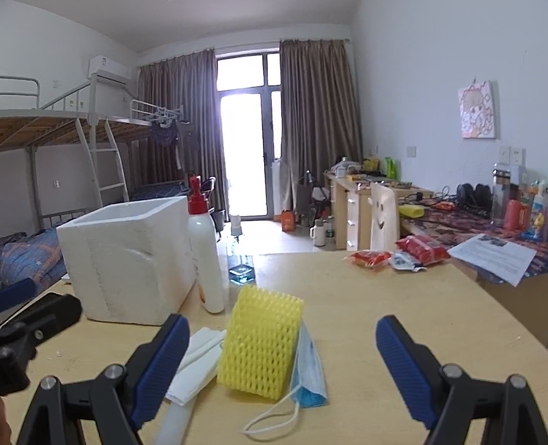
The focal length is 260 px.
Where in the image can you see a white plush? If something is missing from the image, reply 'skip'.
skip

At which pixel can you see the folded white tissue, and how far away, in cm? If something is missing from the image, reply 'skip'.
(x=196, y=361), 26 cm

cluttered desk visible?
yes

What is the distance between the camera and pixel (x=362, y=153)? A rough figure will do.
about 345 cm

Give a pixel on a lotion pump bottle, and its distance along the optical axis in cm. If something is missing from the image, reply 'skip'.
(x=205, y=254), 35 cm

